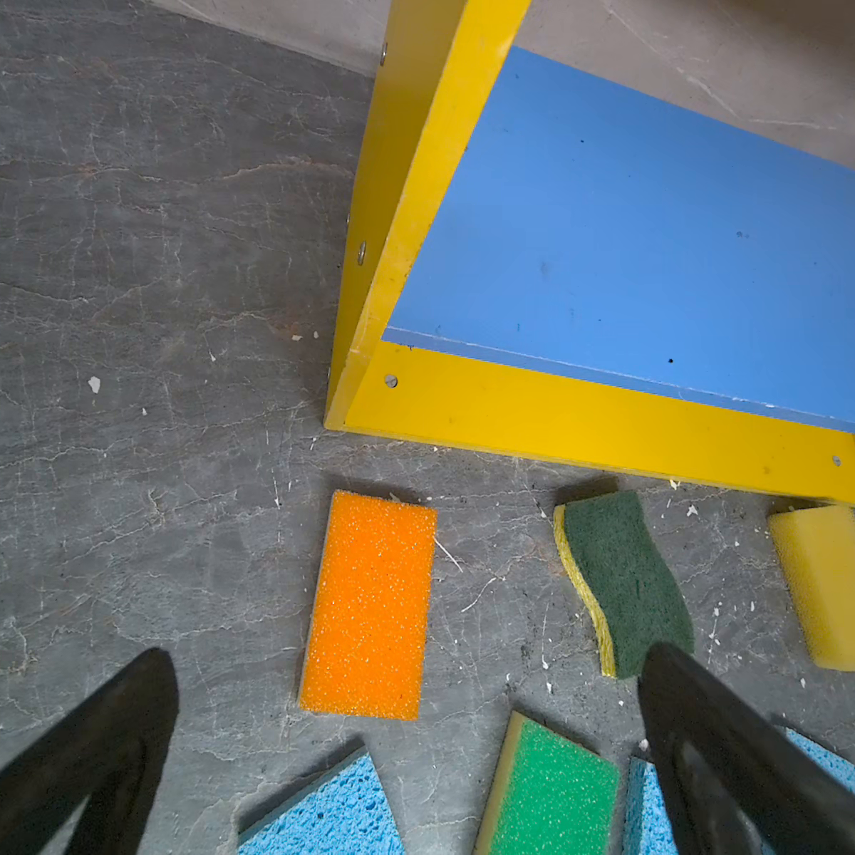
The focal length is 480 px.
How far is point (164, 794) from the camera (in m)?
0.250
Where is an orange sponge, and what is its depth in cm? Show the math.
Position in the image: (365, 645)
Edge pixels: (315, 599), (427, 611)
Size in the image = sqrt((427 - 315)^2 + (611 - 599)^2) = 113 px
Actual size: about 6.9 cm
Distance = focal length * actual size / size in the image = 480 * 6.9 / 113 = 29.3 cm
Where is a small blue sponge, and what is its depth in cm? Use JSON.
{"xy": [337, 817], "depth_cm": 25.5}
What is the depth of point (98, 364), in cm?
30.9
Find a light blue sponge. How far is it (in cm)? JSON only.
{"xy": [646, 814], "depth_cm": 29.4}
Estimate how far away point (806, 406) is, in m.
0.263
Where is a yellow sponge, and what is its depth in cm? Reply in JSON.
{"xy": [841, 603], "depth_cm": 37.2}
